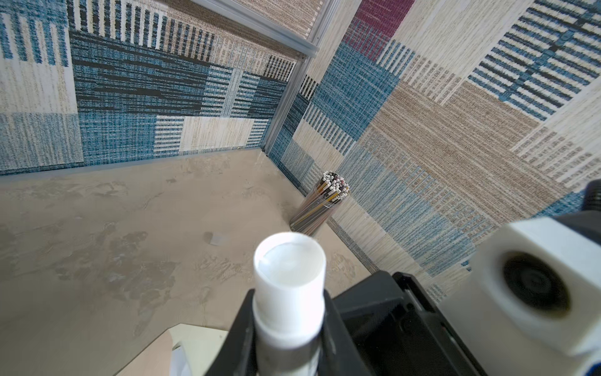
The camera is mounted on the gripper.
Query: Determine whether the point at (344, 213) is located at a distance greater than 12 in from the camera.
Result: Yes.
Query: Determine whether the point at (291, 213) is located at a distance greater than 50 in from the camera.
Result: No.
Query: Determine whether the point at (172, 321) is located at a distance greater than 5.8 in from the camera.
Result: Yes.
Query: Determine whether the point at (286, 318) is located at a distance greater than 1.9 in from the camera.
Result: Yes.
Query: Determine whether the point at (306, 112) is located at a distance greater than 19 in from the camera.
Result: Yes.
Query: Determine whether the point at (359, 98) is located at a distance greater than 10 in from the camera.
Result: Yes.
